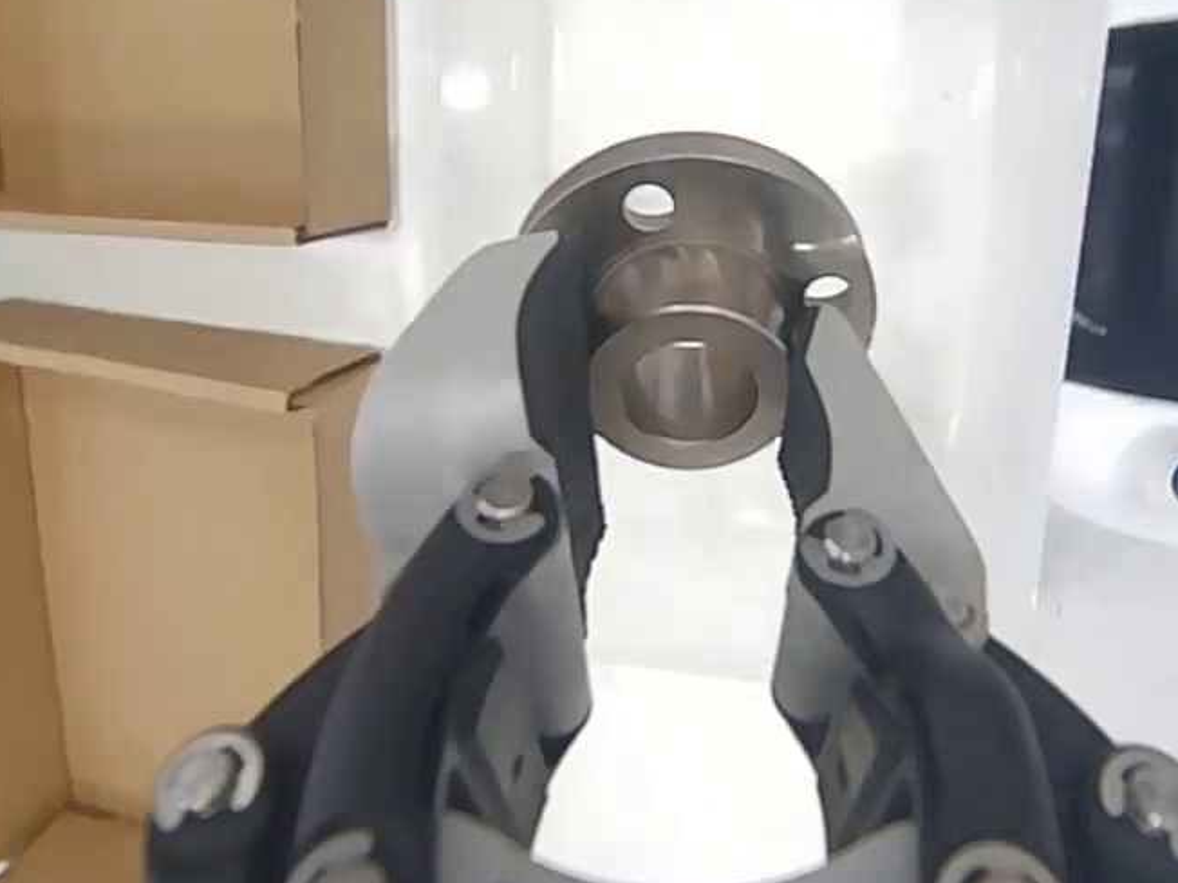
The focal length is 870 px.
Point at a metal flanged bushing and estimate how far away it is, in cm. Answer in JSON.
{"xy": [707, 244], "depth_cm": 11.9}
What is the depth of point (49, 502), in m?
0.439
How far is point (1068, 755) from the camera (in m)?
0.077
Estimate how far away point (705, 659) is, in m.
0.391
